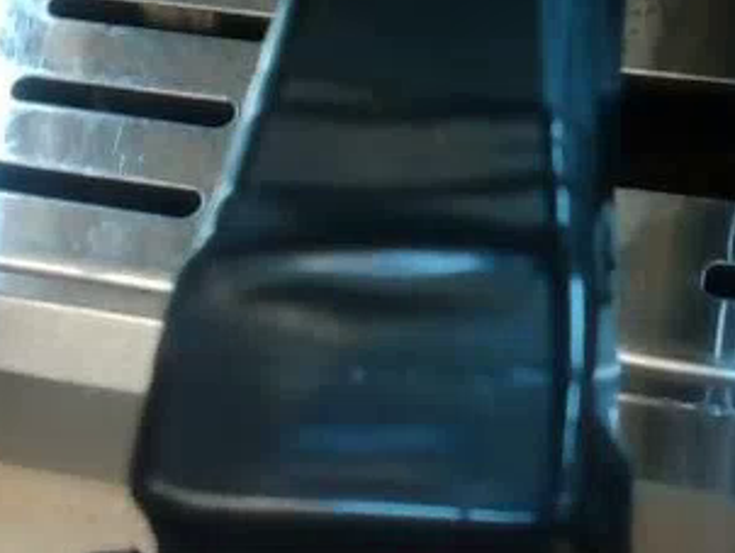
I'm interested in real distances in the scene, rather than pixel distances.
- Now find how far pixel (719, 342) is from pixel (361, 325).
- About 0.11 metres, straight-line.
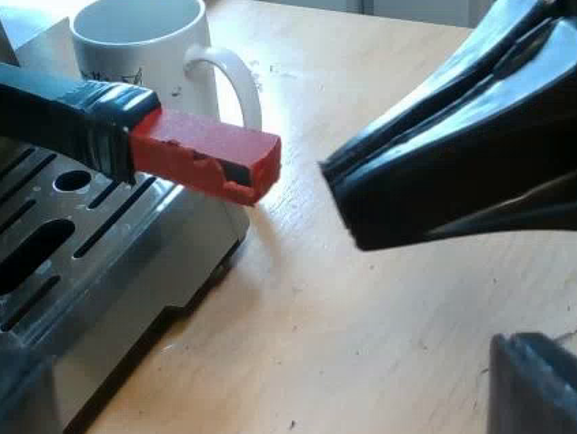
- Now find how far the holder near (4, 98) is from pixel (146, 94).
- About 0.06 metres, straight-line.
